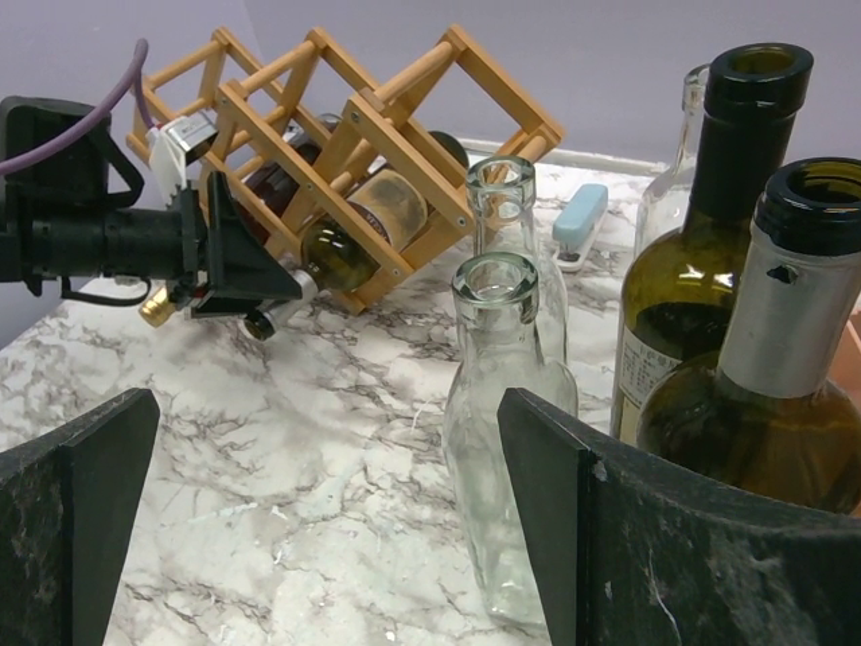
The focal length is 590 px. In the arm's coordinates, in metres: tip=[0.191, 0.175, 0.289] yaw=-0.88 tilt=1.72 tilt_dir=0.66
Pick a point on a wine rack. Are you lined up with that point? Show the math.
Wine rack: at (381, 128)
Spot straight below the gripper: below the image
Offset right in the image ~ 0.013 m
Offset up in the image ~ 0.287 m
Image right, in the arm's axes = (cos(yaw), sin(yaw)) = (cos(-0.88), sin(-0.88)) = (0.637, -0.771)
Image up, in the arm's axes = (-sin(yaw), cos(yaw)) = (0.771, 0.637)
Move = offset right * image right + offset up * image up = 0.013 * (0.637, -0.771) + 0.287 * (0.771, 0.637) = (0.230, 0.173) m
Goal = tip + move = (0.191, 0.175) + (0.230, 0.173) = (0.421, 0.348) m
Distance to move = sqrt(0.230**2 + 0.173**2) = 0.288 m
Lined up (within 0.02 m)? 0.288 >= 0.02, so no
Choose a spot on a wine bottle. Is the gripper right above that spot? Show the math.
Wine bottle: at (384, 201)
Spot straight below the gripper: below the image
Offset right in the image ~ -0.005 m
Offset up in the image ~ 0.383 m
Image right, in the arm's axes = (cos(yaw), sin(yaw)) = (cos(-0.88), sin(-0.88)) = (0.637, -0.771)
Image up, in the arm's axes = (-sin(yaw), cos(yaw)) = (0.771, 0.637)
Move = offset right * image right + offset up * image up = -0.005 * (0.637, -0.771) + 0.383 * (0.771, 0.637) = (0.292, 0.248) m
Goal = tip + move = (0.191, 0.175) + (0.292, 0.248) = (0.483, 0.423) m
Distance to move = sqrt(0.292**2 + 0.248**2) = 0.383 m
Lined up (within 0.02 m)? 0.383 >= 0.02, so no
